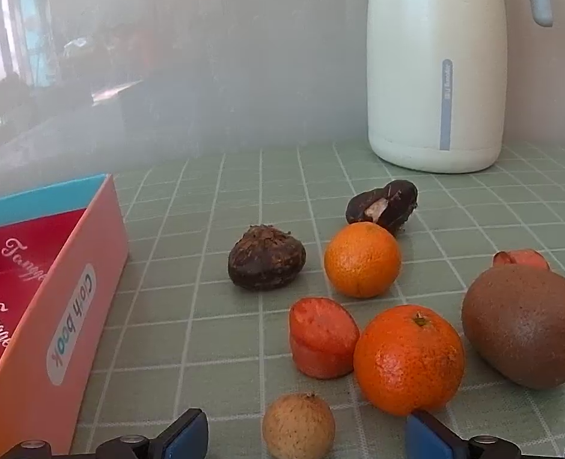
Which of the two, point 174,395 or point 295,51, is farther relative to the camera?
point 295,51

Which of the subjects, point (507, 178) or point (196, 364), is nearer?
point (196, 364)

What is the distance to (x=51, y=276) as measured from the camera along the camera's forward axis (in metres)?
0.16

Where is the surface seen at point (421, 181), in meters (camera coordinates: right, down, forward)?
(0.110, -0.041, 0.349)

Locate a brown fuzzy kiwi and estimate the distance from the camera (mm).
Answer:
(528, 325), 142 mm

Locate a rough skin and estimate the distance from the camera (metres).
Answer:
[299, 429], 0.129 metres

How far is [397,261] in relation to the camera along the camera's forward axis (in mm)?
211

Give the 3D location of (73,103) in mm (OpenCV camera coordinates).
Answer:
(-227, -146, 443)

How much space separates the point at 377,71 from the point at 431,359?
0.932 ft

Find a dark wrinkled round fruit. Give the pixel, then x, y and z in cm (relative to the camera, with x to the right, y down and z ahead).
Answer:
(266, 256), at (-0.8, 1.4, 22.4)

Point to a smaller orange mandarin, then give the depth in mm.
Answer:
(360, 258), 205 mm

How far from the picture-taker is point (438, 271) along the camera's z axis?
0.23 metres

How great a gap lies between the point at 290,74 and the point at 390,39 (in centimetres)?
13.4

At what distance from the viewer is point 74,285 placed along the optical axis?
183 millimetres

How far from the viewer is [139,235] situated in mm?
307

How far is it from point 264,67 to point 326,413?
379mm

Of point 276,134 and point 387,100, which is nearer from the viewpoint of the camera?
point 387,100

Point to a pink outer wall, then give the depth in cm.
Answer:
(85, 286), 19.6 cm

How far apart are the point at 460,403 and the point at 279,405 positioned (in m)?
0.07

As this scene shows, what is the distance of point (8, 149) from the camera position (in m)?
0.46

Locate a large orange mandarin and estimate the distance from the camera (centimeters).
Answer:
(407, 359), 13.5 centimeters

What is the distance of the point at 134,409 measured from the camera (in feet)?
0.54

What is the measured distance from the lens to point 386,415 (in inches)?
5.96
